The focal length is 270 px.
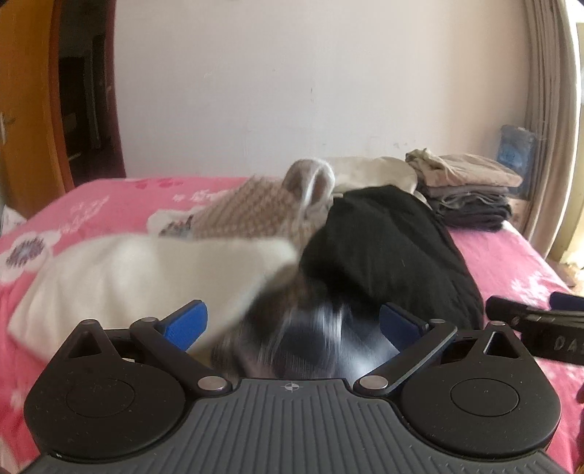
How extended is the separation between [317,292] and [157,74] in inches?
56.52

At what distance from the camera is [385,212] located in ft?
1.13

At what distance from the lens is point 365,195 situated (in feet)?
1.24

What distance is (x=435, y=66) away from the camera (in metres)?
1.08

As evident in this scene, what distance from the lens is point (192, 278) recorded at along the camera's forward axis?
0.815 feet

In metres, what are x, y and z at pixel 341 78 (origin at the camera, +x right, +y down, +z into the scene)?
(0.239, -0.822, 1.132)

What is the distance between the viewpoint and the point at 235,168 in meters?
1.37

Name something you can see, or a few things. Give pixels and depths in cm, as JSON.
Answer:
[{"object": "black garment", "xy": [386, 251], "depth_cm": 24.5}, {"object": "white garment", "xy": [127, 276], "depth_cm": 26.5}, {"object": "blurred grey-striped garment", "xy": [292, 346], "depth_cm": 16.6}]

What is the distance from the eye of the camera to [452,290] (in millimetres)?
259

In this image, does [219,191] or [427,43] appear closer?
[219,191]

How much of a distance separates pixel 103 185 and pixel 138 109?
27.40 inches

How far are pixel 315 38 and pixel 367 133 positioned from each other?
0.56m

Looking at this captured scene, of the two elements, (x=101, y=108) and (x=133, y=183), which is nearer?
(x=133, y=183)

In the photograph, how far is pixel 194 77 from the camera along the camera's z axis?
1.09m

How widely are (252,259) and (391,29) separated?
1441mm

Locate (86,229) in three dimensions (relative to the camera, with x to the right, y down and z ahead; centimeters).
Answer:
(-46.6, -4.3, 49.6)

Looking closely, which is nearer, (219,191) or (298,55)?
(219,191)

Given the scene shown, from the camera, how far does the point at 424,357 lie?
2.93 inches
